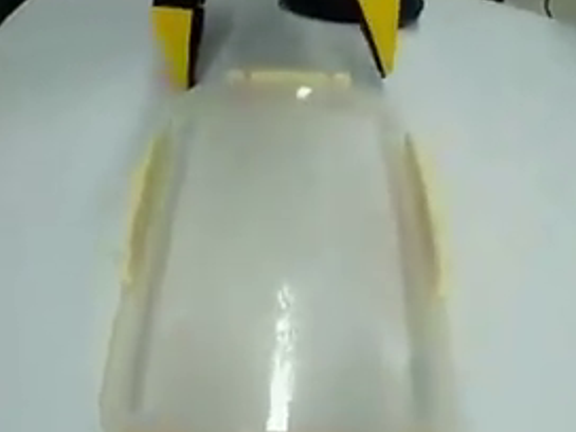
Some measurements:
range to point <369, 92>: 235 millimetres
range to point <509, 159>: 210 millimetres
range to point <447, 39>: 285 millimetres
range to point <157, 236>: 170 millimetres
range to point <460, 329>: 151 millimetres
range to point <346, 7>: 281 millimetres
